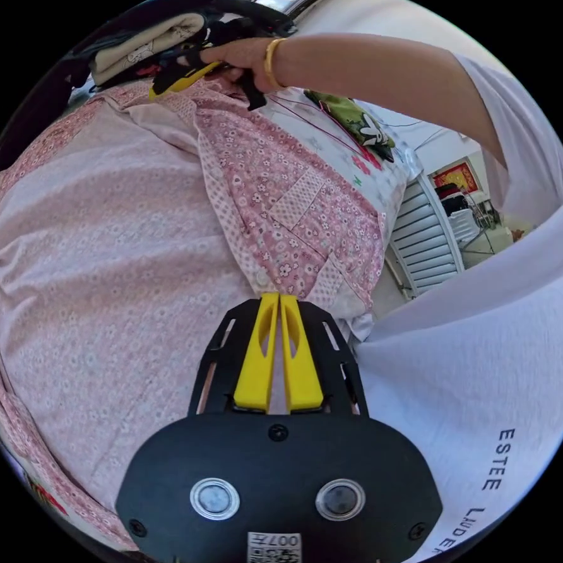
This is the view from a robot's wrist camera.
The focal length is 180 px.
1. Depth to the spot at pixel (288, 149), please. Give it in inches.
That's 10.4 inches.
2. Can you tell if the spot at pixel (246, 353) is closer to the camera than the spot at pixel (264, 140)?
yes
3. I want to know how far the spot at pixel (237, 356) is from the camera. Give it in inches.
The camera is 2.9 inches from the spot at pixel (237, 356).
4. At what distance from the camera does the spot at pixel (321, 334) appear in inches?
About 3.5 inches from the camera.
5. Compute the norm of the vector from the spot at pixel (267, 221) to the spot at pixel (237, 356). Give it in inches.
They're about 6.4 inches apart.
